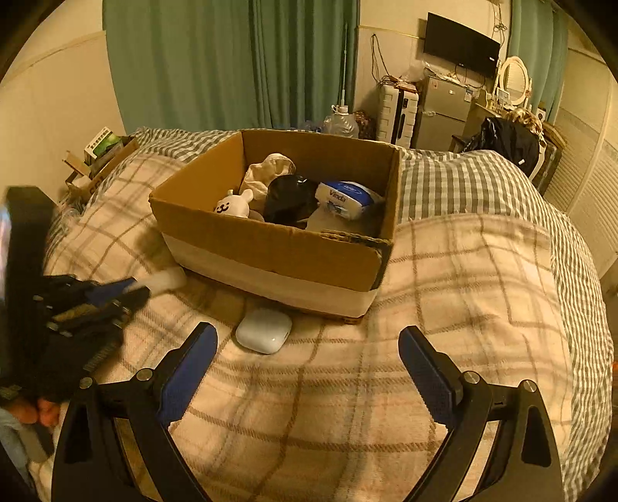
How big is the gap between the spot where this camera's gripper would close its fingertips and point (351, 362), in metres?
0.06

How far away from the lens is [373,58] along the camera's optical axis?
1459 mm

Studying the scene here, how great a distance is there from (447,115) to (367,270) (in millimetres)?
1961

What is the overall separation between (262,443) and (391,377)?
101 mm

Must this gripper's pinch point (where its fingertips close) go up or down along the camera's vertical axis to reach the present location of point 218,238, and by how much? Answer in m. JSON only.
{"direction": "up", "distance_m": 0.052}

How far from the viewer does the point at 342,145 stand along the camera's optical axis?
0.27 meters

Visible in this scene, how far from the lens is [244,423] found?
0.473 ft

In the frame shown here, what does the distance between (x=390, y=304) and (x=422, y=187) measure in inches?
7.77

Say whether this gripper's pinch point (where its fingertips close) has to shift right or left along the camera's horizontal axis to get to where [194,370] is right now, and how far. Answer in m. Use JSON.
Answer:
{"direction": "left", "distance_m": 0.045}

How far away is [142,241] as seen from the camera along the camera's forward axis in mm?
233

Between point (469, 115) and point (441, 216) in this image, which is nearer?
point (441, 216)

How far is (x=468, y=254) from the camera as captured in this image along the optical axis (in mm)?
219

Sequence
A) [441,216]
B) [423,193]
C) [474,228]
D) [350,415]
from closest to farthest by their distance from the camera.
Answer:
[350,415], [474,228], [441,216], [423,193]

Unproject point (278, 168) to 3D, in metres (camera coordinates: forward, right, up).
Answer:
(0.300, -0.040, 0.119)

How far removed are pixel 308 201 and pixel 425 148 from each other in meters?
1.85

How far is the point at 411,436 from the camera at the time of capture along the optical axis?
0.10 meters

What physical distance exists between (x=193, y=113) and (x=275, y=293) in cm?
140.8

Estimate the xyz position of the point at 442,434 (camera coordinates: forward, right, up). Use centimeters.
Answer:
(9.4, 7.8, -10.2)

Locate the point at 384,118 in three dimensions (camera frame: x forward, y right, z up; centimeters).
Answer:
(152.7, 58.3, 107.2)

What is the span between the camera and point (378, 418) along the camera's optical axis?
117 mm

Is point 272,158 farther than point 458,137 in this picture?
No

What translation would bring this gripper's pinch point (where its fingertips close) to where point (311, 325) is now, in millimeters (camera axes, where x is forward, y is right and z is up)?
(92, 1, -27)

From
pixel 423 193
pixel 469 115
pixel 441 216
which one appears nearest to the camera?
pixel 441 216

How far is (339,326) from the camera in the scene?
215 millimetres

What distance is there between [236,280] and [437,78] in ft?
6.55

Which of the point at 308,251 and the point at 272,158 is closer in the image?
the point at 308,251

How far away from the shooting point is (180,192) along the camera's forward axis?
0.22 meters
